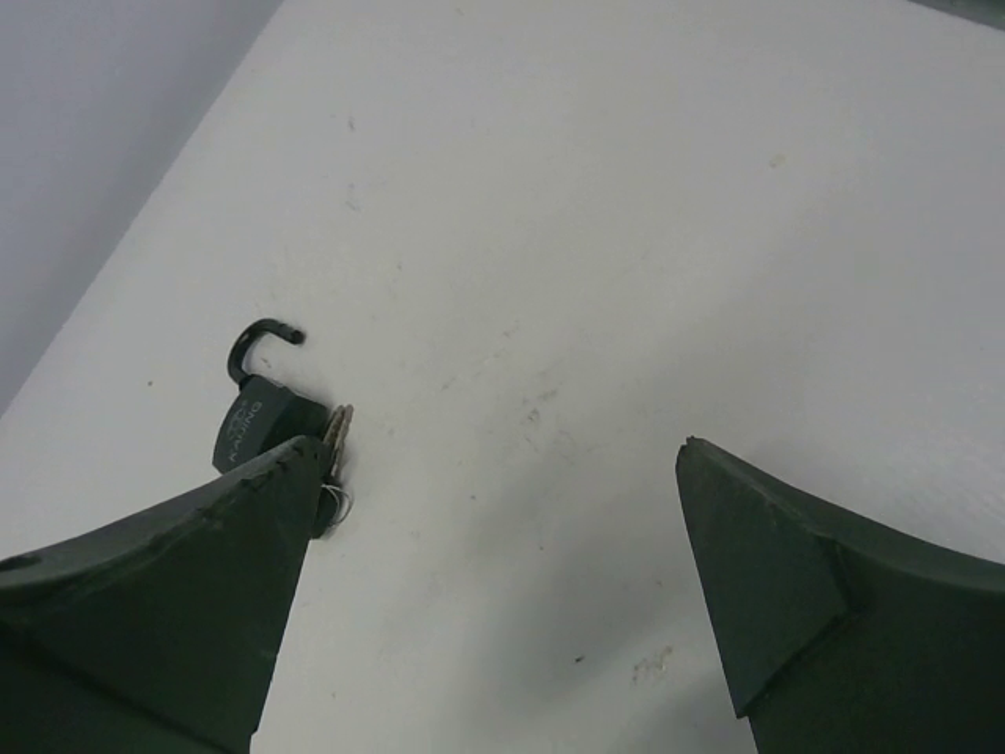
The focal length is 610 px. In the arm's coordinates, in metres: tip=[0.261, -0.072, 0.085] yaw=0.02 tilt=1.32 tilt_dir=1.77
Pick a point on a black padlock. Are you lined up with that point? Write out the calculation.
Black padlock: pixel (267, 415)
Going straight down, the gripper lands at: (621, 499)
Error right in the image: about -0.162 m
Error up in the image: about 0.052 m
Image right, in the arm's axes = (cos(yaw), sin(yaw)) = (cos(0.02), sin(0.02)) = (1.000, 0.020)
Image up, in the arm's axes = (-sin(yaw), cos(yaw)) = (-0.020, 1.000)
Move = error right * image right + error up * image up = -0.162 * (1.000, 0.020) + 0.052 * (-0.020, 1.000) = (-0.163, 0.049) m
Goal = tip + move = (0.261, -0.072) + (-0.163, 0.049) = (0.098, -0.023) m
Length of the move = sqrt((-0.163)^2 + 0.049^2) = 0.170 m
Lined up (within 0.02 m)? 0.170 >= 0.02, so no
